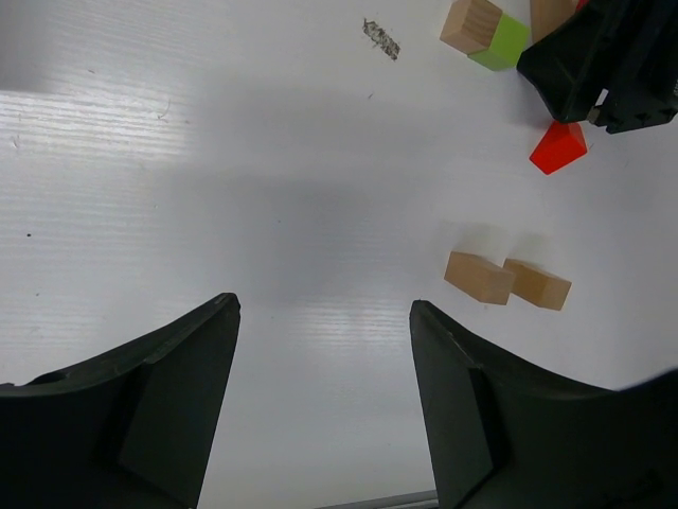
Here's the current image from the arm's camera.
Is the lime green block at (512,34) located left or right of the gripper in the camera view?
Right
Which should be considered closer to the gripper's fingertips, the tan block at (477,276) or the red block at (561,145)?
The tan block
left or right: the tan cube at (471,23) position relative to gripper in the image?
Right
